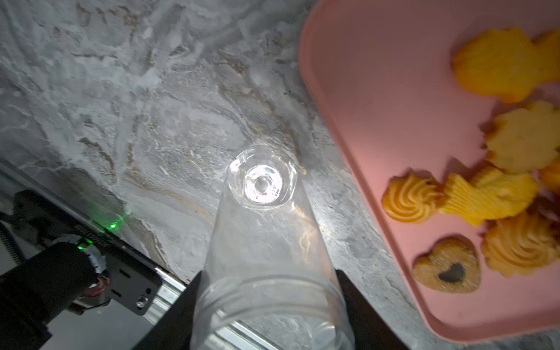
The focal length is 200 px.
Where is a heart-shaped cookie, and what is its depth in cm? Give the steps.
Location: (446, 270)
Edge pixels: (446, 238), (446, 292)
Size in the image = 292 − 238 = 54 px
True size ≈ 4.7 cm
Distance from the camera = focal length × true size / size in the image = 200 × 4.7 / 54 = 17.4 cm
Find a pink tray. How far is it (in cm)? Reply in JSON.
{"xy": [403, 119], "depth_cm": 14.6}
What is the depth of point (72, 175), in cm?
22.1
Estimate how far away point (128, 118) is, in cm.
18.8
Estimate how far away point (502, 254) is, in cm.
14.3
